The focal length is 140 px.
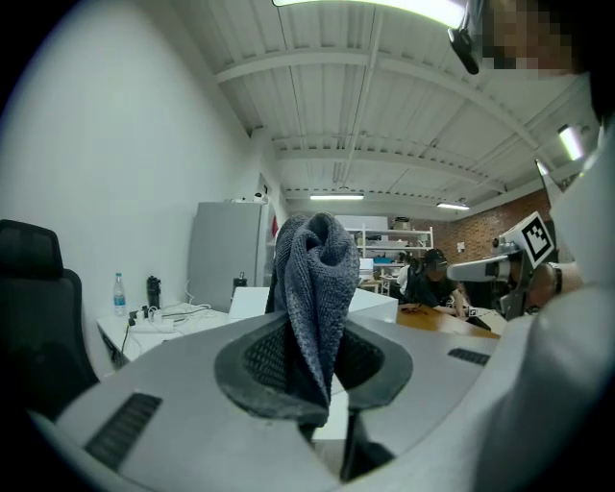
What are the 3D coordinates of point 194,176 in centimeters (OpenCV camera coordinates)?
(-89.5, -50.8, 91.7)

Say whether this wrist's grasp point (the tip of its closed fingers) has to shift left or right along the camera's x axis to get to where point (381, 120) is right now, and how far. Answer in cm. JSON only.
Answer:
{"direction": "right", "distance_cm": 97.2}

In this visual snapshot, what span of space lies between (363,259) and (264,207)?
2.422 meters

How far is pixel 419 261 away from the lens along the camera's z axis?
1.234 metres

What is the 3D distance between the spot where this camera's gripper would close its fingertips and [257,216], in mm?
921

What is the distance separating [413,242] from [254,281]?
4.500 metres

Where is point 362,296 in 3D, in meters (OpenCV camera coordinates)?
(0.179, 0.183, 0.442)

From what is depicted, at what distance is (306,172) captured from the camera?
9.697 ft

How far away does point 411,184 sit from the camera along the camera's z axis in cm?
289.6

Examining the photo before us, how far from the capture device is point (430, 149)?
1729 mm

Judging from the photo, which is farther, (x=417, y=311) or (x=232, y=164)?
(x=232, y=164)

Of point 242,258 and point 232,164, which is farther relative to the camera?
point 232,164

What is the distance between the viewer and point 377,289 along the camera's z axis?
2.282m

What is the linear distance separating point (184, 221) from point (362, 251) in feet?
11.111

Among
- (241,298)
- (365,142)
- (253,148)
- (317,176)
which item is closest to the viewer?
(241,298)

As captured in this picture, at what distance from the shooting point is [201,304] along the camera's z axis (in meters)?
0.829

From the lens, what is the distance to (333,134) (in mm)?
1849

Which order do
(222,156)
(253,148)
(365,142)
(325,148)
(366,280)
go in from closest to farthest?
(222,156), (253,148), (365,142), (325,148), (366,280)

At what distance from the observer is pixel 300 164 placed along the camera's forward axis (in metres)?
2.689

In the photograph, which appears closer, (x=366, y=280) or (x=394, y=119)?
(x=394, y=119)

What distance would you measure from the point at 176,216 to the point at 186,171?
1.151 feet

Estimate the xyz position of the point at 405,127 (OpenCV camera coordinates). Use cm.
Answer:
(134.2, -157.4, 147.8)

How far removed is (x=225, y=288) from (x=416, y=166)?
3.139 meters

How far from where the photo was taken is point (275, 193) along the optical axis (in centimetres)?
229.1

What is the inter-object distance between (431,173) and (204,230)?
3.839 meters

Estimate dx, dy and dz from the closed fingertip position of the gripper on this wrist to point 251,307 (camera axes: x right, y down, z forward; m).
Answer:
(-0.139, 0.102, 0.194)

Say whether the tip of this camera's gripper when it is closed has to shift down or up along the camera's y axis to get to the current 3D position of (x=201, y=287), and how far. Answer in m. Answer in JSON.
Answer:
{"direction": "down", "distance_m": 0.273}
